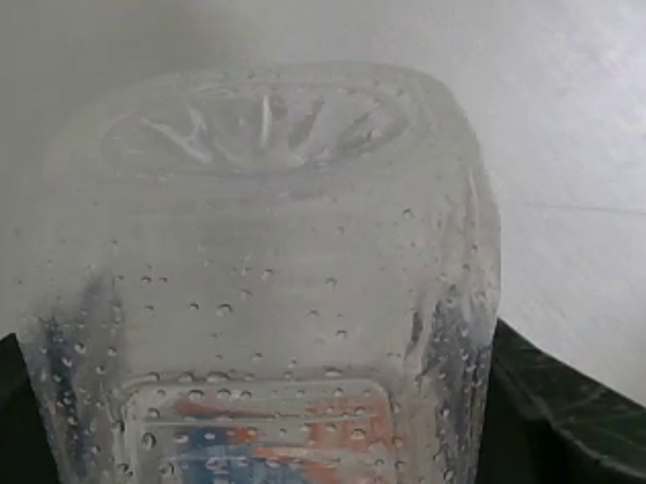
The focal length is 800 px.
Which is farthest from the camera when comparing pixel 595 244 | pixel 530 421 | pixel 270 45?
pixel 595 244

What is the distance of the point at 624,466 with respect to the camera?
0.219 ft

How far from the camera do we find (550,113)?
0.23 meters

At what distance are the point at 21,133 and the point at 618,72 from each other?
171mm

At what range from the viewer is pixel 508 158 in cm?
23.3

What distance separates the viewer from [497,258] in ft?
0.79

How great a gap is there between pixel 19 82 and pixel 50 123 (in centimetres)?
1.4

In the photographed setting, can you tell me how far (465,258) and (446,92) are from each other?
4.9 cm

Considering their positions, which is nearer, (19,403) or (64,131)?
(19,403)

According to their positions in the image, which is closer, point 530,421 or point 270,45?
point 530,421

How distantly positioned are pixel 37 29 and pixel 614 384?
0.671ft

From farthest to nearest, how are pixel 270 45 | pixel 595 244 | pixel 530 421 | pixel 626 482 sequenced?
pixel 595 244 > pixel 270 45 > pixel 530 421 > pixel 626 482

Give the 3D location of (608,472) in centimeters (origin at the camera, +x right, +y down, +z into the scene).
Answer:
(2.3, 1.8, 6.4)

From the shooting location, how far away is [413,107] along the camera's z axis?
22.7 cm

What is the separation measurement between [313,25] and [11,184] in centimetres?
9.8

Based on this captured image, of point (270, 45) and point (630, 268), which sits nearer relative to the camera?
point (270, 45)

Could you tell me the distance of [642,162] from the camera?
0.24 m

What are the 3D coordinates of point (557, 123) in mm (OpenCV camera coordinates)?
(68, -34, 231)

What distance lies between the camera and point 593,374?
0.839 ft

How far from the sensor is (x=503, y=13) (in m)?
0.22

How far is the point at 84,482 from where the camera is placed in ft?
0.37

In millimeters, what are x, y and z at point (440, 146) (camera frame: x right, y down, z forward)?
(34, -28, 229)

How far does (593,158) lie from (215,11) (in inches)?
4.60
